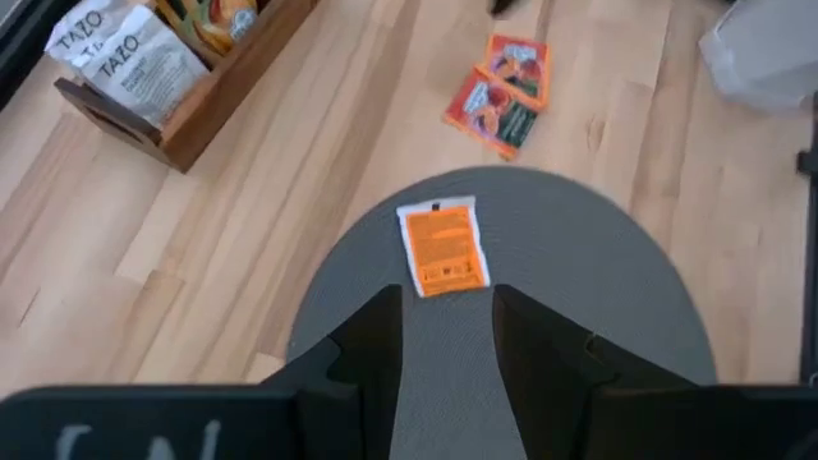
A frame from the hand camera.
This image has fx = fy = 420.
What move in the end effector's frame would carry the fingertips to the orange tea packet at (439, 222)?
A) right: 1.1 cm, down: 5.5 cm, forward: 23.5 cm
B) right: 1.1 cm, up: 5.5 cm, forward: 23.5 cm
A
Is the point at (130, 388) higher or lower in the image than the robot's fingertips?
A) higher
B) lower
B
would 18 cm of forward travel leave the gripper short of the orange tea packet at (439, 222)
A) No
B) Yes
B
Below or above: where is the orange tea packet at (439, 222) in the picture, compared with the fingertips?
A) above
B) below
A
